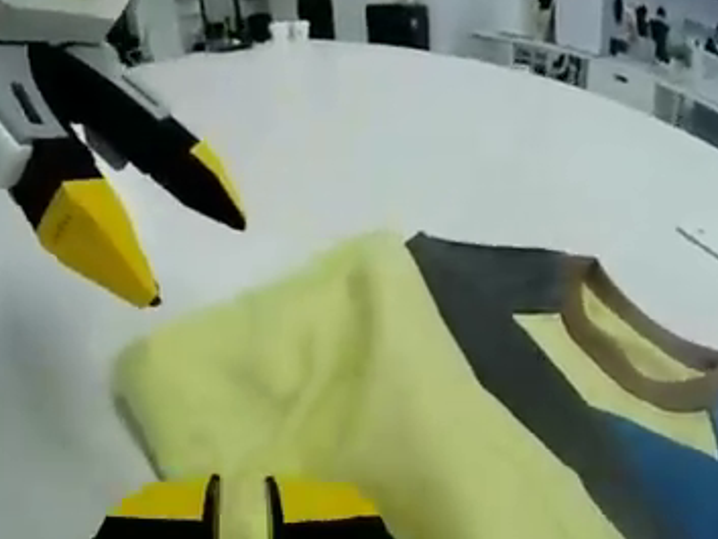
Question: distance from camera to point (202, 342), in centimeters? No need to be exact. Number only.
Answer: 18

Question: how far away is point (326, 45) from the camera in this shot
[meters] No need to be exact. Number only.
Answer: 1.27

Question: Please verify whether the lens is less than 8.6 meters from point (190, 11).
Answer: Yes

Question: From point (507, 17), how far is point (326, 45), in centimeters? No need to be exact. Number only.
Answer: 151

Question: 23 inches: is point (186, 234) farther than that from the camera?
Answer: No

